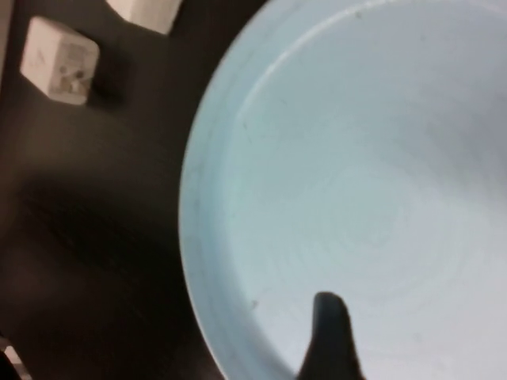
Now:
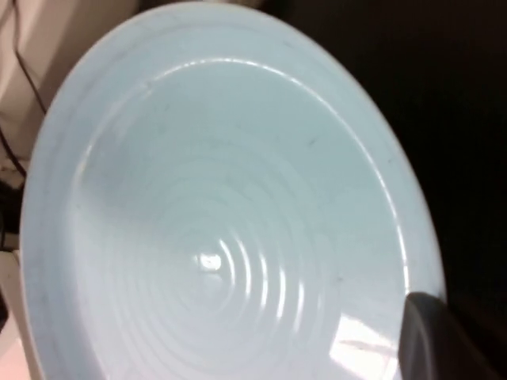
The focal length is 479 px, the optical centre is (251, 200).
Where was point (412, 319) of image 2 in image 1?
on the gripper
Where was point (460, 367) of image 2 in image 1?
on the gripper
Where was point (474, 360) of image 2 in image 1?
on the gripper
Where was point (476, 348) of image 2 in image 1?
on the gripper
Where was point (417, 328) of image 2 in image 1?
on the gripper
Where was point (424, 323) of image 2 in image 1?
on the gripper
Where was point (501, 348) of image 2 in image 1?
on the gripper
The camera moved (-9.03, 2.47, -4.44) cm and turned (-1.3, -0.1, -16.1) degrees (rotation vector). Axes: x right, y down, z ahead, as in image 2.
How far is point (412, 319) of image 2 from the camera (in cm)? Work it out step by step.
Same point in image 1: it moves with the camera, so can't triangulate
Estimated depth ~ 11.0 cm
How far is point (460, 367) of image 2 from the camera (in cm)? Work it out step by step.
Same point in image 1: it moves with the camera, so can't triangulate
Estimated depth ~ 8.4 cm
